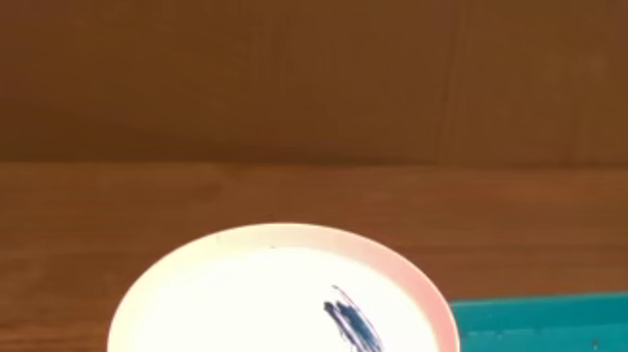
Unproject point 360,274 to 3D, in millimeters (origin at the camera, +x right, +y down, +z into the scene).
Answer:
(30, 62, 384)

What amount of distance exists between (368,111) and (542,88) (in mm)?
171

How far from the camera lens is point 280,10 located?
56.9 centimetres

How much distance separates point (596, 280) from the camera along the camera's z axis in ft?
1.434

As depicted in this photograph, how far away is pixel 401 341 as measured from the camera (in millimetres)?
344

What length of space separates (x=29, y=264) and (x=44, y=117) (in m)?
0.219

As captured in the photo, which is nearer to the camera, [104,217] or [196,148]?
[104,217]

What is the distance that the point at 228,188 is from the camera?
56.9cm

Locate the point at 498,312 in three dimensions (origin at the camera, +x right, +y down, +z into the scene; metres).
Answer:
(0.119, 0.088, 0.384)

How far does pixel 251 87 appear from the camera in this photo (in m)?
0.600

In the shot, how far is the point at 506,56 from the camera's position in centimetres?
58.3

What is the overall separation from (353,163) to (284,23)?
0.149 m

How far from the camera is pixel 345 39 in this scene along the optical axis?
0.577 metres

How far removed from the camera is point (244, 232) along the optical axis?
0.398 m

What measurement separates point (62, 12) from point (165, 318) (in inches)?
13.58

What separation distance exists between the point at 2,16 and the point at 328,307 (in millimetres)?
415

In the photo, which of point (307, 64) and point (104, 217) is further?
point (307, 64)

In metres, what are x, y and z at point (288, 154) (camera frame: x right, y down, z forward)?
(-0.024, -0.020, 0.628)

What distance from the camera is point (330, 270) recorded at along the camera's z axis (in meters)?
0.388

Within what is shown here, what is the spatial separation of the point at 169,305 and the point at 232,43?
0.295m
